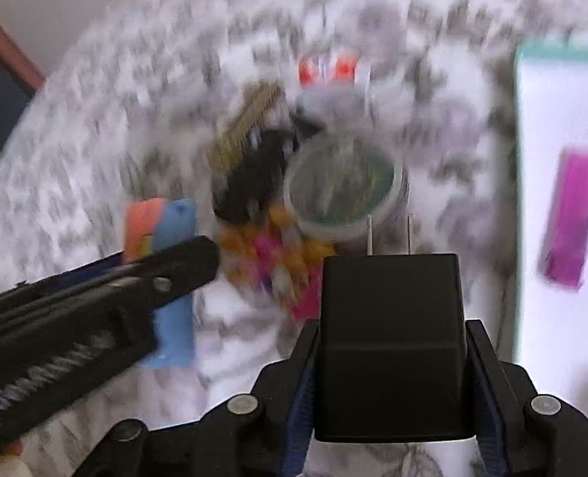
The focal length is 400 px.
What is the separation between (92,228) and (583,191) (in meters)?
0.398

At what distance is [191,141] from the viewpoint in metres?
0.335

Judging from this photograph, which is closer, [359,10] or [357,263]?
[357,263]

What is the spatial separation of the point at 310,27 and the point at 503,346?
1.014 feet

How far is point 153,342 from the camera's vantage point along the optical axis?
0.093 m

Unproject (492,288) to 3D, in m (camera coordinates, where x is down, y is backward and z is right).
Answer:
(0.026, -0.184, 0.099)

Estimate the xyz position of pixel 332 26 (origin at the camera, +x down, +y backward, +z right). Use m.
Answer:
(-0.187, -0.319, 0.027)

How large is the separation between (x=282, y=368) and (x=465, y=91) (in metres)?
0.222

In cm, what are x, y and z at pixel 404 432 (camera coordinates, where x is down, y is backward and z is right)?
(4.8, -8.7, 2.5)

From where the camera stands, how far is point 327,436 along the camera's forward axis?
9.2cm

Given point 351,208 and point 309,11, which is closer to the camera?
point 351,208

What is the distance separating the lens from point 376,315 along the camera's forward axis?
0.098 m

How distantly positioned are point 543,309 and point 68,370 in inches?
7.57

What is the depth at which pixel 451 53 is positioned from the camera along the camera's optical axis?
25.1 centimetres

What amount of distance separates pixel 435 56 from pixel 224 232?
0.196 metres

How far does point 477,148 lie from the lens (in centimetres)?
21.5

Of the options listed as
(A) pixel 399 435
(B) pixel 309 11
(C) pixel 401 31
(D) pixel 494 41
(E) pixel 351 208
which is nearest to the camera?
(A) pixel 399 435

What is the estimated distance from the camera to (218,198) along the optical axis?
262 mm

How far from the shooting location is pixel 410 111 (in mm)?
247

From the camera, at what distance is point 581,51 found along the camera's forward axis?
0.178 m

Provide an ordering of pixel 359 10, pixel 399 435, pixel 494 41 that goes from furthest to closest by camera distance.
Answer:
pixel 359 10, pixel 494 41, pixel 399 435

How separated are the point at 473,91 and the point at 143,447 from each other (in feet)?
0.852
